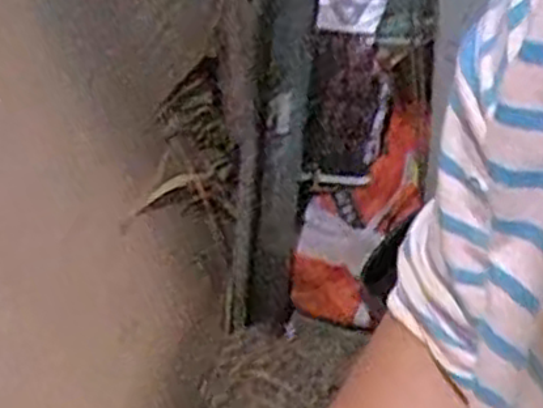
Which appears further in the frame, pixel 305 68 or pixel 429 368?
pixel 305 68

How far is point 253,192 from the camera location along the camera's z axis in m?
1.376

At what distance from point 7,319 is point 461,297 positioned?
865 millimetres

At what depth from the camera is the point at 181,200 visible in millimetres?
1250

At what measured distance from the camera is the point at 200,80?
1.309 metres

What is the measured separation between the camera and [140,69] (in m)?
1.189

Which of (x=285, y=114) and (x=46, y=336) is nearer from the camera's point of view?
(x=46, y=336)

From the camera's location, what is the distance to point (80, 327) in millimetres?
1204

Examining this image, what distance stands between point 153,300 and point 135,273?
0.064 m

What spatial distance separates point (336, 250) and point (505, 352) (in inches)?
47.84

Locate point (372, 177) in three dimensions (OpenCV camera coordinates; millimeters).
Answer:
(167, -44, 1499)

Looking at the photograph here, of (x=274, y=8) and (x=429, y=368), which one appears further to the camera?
(x=274, y=8)

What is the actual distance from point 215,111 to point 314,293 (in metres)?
0.344

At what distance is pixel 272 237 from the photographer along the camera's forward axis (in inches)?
55.81

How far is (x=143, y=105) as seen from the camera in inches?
49.67

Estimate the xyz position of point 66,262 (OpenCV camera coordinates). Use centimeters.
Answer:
(-24.6, 7.1, 112.5)

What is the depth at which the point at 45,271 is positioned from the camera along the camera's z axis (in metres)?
1.112

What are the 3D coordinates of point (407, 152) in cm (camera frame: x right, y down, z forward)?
(23.0, -8.8, 152.5)

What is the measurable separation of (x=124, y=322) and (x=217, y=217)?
0.655ft

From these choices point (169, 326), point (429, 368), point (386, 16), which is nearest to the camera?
point (429, 368)

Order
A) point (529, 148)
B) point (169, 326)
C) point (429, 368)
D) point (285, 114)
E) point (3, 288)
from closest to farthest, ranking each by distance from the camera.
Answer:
point (529, 148), point (429, 368), point (3, 288), point (169, 326), point (285, 114)

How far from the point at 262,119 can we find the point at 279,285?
27.2 cm

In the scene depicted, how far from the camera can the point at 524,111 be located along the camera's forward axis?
0.824ft
